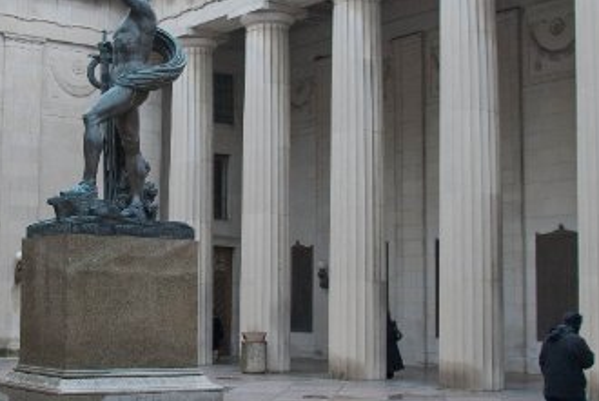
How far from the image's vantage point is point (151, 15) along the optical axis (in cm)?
1509

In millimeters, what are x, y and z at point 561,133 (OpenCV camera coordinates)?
(6669, -1732, 29473)

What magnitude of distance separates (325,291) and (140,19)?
2134 cm

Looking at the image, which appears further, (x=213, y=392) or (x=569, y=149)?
(x=569, y=149)

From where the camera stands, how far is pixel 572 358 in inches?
462

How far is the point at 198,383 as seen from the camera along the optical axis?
14.4 m

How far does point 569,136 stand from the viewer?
2930cm

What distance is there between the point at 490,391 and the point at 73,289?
12.4 meters

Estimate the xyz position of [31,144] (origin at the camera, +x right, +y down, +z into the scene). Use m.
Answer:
(-8.02, -1.69, 32.45)

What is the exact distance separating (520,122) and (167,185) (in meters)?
10.8

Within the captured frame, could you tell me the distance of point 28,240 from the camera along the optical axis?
14055mm

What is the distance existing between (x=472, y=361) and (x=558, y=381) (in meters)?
12.2

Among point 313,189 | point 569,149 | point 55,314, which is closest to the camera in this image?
point 55,314

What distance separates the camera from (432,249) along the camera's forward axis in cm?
3255

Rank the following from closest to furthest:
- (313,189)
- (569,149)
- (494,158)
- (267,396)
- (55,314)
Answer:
1. (55,314)
2. (267,396)
3. (494,158)
4. (569,149)
5. (313,189)

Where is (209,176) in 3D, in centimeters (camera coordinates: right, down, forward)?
(-265, -69, 3239)

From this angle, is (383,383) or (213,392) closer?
(213,392)

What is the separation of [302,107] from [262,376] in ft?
39.5

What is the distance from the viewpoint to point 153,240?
14.2 m

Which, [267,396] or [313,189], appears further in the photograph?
[313,189]

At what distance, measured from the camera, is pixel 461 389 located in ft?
77.9

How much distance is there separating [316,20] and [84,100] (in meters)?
7.88

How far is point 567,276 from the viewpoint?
28.9m
